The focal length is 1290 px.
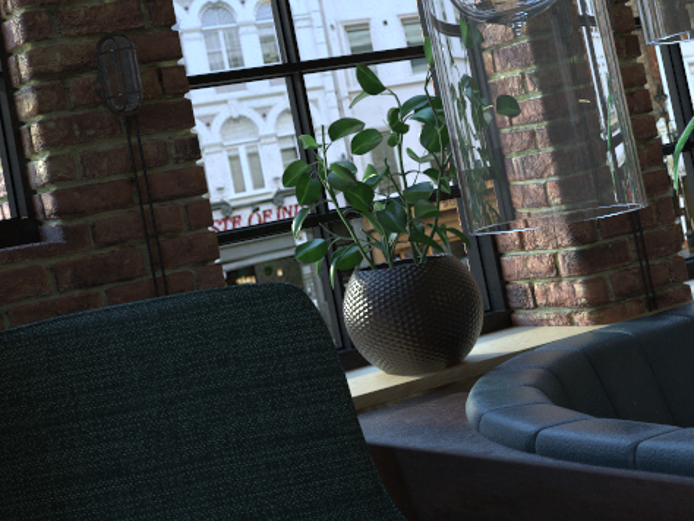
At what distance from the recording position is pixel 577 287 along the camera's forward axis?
3018 millimetres

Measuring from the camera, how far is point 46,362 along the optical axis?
204cm

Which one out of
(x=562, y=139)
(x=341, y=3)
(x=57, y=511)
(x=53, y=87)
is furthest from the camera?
(x=341, y=3)

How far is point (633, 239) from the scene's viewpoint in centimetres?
309

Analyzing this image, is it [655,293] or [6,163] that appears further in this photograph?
[655,293]

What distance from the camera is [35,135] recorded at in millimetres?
2265

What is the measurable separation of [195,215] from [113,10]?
413 millimetres

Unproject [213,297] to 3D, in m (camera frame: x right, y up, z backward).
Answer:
(-0.22, -0.06, -2.13)

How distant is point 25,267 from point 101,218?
17cm

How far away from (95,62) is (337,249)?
86cm

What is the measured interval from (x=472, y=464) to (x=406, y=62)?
1290 millimetres

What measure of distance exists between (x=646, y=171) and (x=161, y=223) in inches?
50.3

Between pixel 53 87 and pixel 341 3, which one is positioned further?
pixel 341 3

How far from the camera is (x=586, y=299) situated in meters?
3.01

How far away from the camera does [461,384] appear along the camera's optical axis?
8.91 feet

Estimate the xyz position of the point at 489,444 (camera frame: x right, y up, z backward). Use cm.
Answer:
(22, -28, -214)

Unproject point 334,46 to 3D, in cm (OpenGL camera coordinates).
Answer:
(-3, 49, -299)

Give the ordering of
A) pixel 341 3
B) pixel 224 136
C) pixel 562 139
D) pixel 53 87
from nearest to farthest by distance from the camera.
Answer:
pixel 562 139 < pixel 53 87 < pixel 224 136 < pixel 341 3

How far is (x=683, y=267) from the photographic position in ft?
10.4

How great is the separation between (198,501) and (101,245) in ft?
1.71

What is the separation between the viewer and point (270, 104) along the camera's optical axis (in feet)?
9.44

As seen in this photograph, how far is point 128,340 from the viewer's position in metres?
2.07

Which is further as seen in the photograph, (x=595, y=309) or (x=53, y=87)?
(x=595, y=309)
